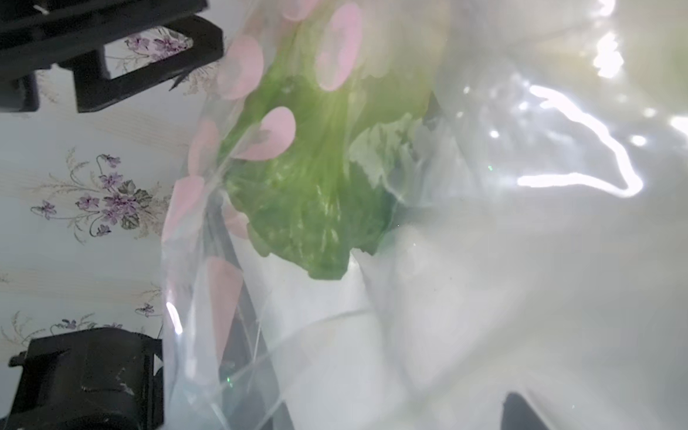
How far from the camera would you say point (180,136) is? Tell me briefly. Close to 22.5 inches.
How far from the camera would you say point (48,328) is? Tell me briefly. Close to 24.0 inches.
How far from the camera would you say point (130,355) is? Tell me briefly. Close to 12.5 inches.
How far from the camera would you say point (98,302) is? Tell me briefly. Close to 24.6 inches.
